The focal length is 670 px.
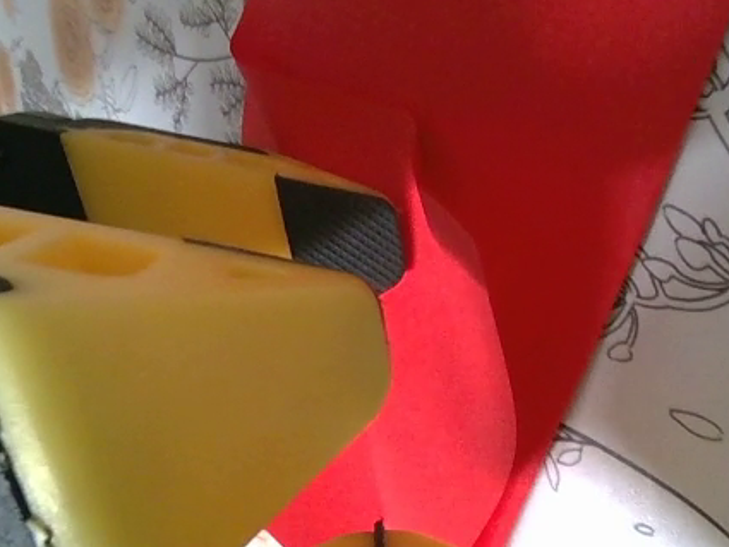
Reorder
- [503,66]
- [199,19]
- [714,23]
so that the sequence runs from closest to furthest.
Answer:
1. [714,23]
2. [503,66]
3. [199,19]

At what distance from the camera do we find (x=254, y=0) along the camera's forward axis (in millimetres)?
138

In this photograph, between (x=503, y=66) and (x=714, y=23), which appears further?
(x=503, y=66)

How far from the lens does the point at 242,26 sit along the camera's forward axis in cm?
14.4

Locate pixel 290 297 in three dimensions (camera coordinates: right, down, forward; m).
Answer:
(-0.007, 0.002, 0.065)

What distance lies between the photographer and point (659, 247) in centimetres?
8.4

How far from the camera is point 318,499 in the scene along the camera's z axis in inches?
6.20

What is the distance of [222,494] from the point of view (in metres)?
0.062

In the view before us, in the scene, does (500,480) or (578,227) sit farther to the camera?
(500,480)

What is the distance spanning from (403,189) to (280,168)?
0.024 m

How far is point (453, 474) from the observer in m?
0.120

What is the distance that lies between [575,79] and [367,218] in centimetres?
4.2

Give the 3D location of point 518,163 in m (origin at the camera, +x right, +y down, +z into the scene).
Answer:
(0.022, -0.016, 0.096)

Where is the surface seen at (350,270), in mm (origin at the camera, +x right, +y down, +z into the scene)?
(-2, 0, 119)

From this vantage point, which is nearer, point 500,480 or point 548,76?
point 548,76

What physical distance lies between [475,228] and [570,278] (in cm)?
1.7

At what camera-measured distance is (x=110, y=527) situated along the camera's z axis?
5.5 centimetres

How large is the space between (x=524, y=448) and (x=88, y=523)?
0.072 m

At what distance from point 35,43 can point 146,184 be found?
192 millimetres

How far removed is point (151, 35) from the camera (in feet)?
0.604

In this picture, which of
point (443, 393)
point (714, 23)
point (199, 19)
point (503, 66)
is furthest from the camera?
point (199, 19)

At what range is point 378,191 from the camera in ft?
0.394

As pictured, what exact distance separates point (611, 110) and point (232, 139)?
100 mm
